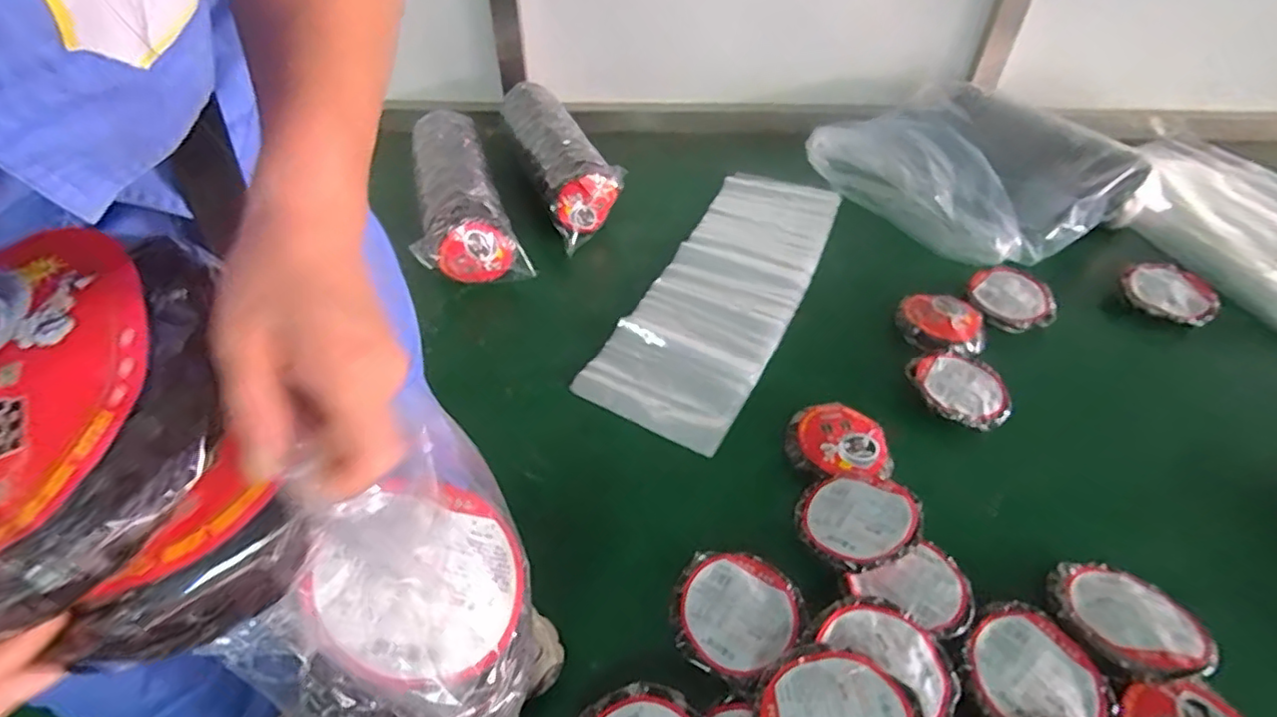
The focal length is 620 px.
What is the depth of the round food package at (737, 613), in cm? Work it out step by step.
Edges: (739, 553), (740, 691)
Real size: about 18.8 cm
Apparent size = sqrt((740 - 739)^2 + (691 - 553)^2) = 138 px
Distance from the camera = focal length * real size / apparent size = 620 * 18.8 / 138 = 84.5 cm
